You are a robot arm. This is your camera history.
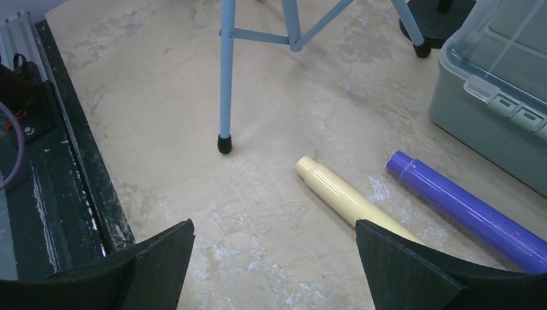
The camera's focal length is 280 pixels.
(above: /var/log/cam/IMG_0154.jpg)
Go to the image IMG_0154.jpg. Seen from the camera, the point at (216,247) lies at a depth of 338 millimetres.
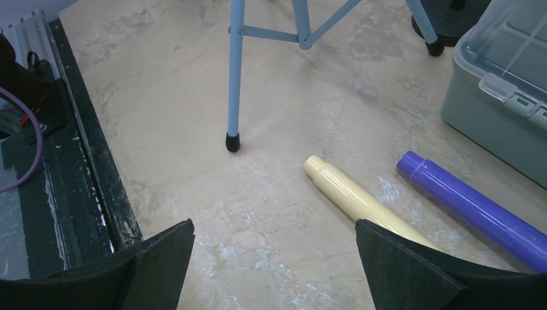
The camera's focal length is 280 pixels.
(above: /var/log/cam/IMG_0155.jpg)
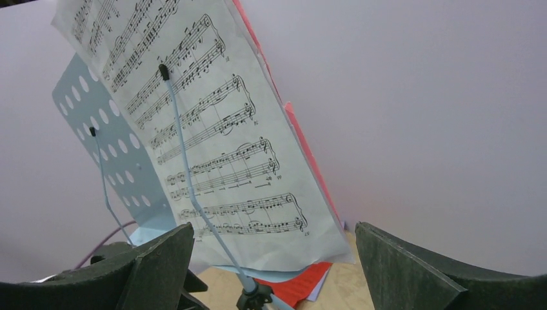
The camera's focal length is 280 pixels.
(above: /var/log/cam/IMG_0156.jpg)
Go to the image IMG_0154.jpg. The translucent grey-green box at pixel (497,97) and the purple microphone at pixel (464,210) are 112 millimetres apart.
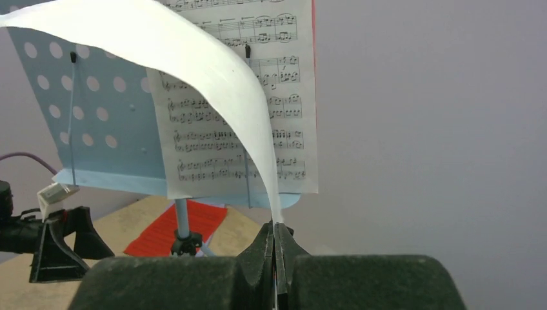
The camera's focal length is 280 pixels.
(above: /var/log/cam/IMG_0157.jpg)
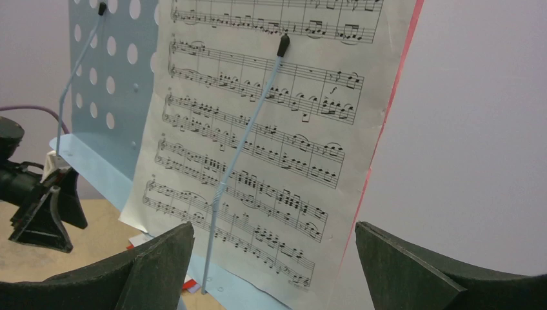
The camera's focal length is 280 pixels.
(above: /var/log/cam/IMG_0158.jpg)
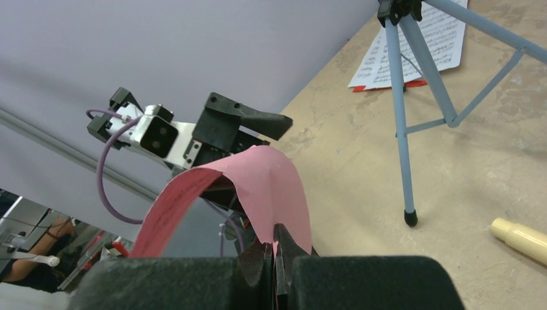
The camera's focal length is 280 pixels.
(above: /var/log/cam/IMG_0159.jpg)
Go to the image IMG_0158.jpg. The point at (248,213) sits 221 millimetres from the camera.
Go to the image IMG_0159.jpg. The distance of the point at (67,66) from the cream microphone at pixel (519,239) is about 951 millimetres.
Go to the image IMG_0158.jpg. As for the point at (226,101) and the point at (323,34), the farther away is the point at (226,101).
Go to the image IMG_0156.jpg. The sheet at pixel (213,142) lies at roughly 233 millimetres from the camera.
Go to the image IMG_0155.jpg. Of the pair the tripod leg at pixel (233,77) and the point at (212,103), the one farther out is the point at (212,103).
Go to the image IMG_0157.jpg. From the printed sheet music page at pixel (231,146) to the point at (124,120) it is 166 millimetres.
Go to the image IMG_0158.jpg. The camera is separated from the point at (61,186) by 537 millimetres.
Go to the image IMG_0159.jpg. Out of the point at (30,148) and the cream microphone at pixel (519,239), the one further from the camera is the point at (30,148).
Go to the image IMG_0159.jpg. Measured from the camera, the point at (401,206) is 481 millimetres away.
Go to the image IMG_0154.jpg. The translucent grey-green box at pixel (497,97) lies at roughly 232 millimetres from the camera.
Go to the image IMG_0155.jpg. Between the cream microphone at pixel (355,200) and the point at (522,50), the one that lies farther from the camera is the cream microphone at pixel (355,200).
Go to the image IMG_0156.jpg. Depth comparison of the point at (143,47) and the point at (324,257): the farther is the point at (143,47).
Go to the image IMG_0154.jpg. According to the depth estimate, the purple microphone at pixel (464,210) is 277 millimetres from the camera.
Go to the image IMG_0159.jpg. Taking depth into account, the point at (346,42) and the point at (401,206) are 642 millimetres apart.
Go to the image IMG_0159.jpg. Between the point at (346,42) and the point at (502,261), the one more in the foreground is the point at (502,261).
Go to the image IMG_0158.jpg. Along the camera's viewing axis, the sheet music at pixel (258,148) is 204 millimetres out.
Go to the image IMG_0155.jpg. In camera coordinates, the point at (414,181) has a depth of 306 millimetres.
